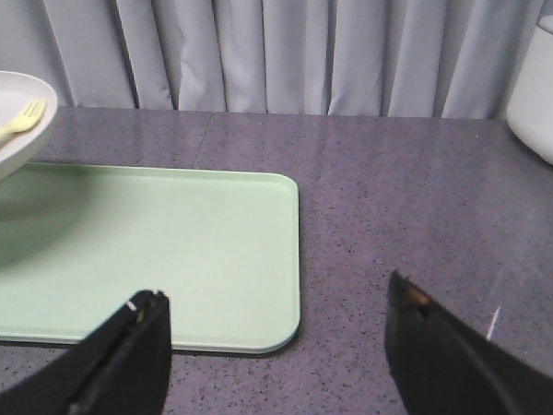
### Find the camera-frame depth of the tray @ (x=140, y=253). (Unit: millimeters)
approx. 434 mm

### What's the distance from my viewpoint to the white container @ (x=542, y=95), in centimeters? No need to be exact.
approx. 58 cm

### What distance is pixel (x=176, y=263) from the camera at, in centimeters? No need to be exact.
approx. 42 cm

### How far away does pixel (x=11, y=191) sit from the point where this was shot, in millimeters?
approx. 519 mm

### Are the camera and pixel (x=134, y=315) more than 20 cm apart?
no

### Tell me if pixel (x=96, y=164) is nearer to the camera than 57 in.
yes

